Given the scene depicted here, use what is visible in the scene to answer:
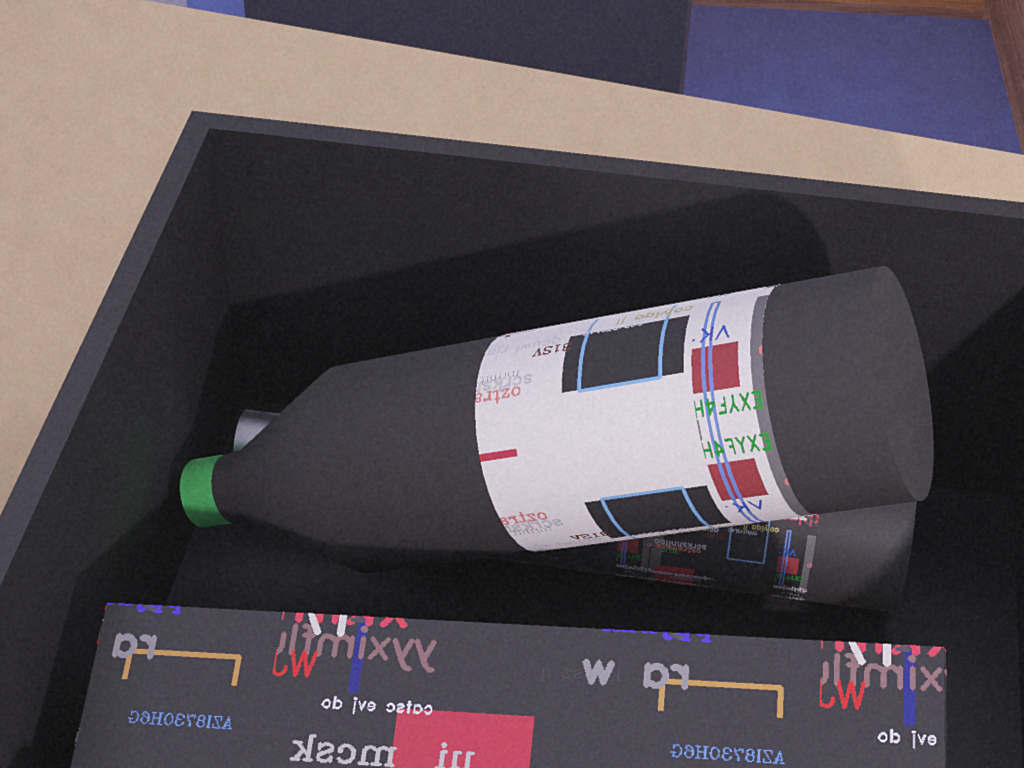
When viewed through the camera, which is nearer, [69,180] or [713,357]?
[713,357]

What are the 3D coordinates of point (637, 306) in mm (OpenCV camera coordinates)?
(57, -35, 852)

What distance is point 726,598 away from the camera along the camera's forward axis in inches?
33.51

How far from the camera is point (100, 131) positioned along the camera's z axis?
3.596ft

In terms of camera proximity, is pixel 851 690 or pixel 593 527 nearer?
pixel 851 690

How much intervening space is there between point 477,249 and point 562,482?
17.0cm

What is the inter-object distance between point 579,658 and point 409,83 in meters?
0.56

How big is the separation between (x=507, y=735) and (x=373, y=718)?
0.05 meters

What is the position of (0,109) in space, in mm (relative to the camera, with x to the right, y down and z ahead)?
(-302, -162, 1110)

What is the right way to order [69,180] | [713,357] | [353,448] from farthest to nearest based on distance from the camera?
[69,180], [353,448], [713,357]

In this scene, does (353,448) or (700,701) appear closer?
(700,701)

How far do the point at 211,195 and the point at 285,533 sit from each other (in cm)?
16.1

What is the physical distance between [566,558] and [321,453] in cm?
13.7

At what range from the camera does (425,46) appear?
2.33 m

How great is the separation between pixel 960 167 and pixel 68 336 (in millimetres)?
510

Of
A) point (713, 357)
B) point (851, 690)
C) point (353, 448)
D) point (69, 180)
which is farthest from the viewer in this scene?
point (69, 180)

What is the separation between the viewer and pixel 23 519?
2.160 ft

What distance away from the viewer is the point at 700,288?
83.9 centimetres

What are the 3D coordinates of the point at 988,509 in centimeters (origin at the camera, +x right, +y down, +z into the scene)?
(22.6, 5.9, 89.2)

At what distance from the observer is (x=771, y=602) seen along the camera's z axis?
2.789 ft

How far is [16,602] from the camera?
0.66m

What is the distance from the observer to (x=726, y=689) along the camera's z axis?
0.64 metres

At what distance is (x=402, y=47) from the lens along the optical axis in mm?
1161
